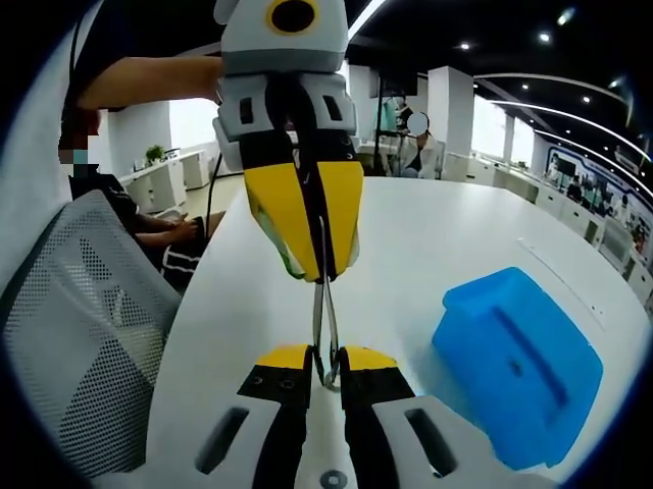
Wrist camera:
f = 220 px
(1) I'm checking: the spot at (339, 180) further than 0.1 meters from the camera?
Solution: Nope
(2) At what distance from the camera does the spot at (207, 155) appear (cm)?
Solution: 368.5 centimeters from the camera.
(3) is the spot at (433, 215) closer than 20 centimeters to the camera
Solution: Nope
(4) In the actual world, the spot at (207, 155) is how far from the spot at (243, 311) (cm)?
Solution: About 471.1 centimeters.
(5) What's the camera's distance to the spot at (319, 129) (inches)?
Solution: Looks like 3.7 inches.
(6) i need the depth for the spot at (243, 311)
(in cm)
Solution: Approximately 19.0 centimeters.
